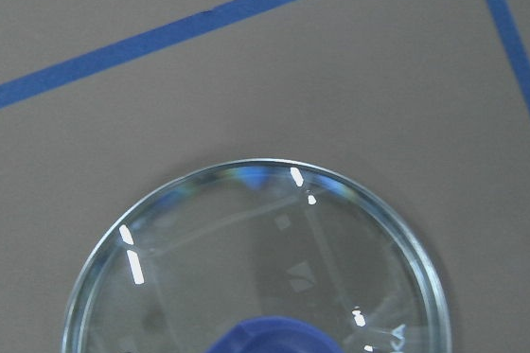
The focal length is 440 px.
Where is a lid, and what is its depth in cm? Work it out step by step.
Position in the image: (260, 279)
Opposite edges: (78, 280), (437, 280)
Size in the image = 437 - 78 = 359 px
Physical size ~ 16.7 cm
Depth = focal length * physical size / size in the image = 440 * 16.7 / 359 = 20.5 cm
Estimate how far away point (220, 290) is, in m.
0.204
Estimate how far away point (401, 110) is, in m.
0.214
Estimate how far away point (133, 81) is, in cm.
20.3
